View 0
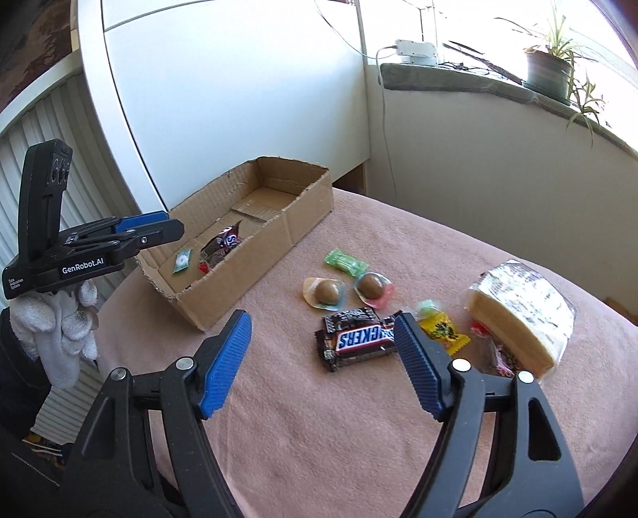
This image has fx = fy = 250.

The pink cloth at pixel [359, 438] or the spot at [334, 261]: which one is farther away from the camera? the spot at [334, 261]
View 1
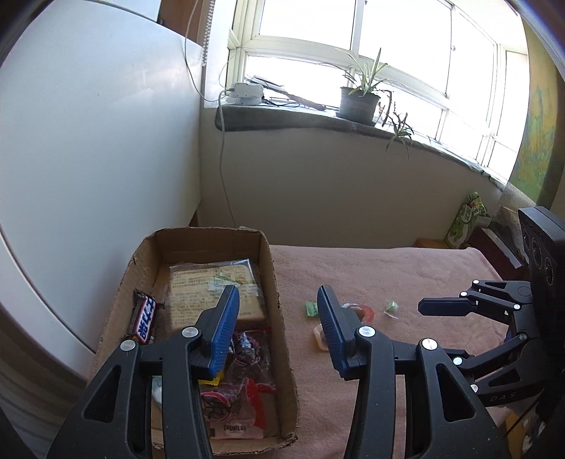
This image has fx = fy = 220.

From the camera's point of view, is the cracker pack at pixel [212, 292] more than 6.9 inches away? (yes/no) yes
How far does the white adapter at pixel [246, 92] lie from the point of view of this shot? ~23 inches
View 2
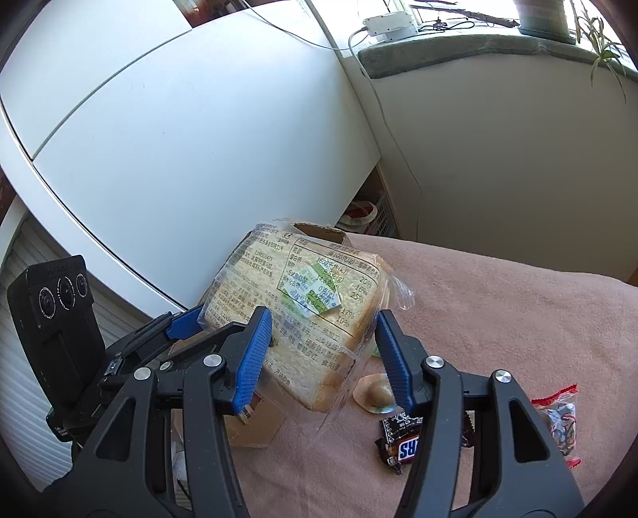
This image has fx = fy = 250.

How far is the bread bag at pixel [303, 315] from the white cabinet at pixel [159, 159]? ~12 inches
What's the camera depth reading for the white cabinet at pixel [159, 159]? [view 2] ~11 inches
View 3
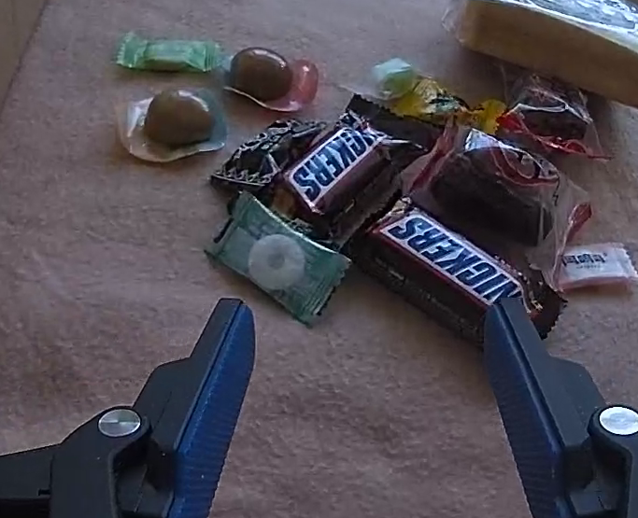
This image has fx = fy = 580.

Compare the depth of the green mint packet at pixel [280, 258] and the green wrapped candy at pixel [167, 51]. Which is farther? the green wrapped candy
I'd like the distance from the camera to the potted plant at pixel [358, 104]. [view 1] ~23 inches
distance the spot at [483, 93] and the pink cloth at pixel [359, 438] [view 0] ~27 inches
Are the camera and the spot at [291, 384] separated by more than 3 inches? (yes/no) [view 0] yes
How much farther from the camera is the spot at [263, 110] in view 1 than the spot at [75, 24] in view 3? 12 inches
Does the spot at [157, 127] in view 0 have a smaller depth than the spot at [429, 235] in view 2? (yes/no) yes
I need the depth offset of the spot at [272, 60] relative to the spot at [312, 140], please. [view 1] ~16 inches
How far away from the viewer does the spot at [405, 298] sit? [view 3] ~8 inches
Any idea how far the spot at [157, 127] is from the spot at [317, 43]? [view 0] ~16 inches
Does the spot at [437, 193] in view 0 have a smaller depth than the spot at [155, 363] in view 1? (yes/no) no
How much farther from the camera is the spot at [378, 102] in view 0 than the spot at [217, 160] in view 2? 11 inches
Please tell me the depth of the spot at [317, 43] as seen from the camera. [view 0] ~16 inches
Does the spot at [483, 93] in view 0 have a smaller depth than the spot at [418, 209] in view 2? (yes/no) yes
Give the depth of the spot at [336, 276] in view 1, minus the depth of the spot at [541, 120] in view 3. 4 inches
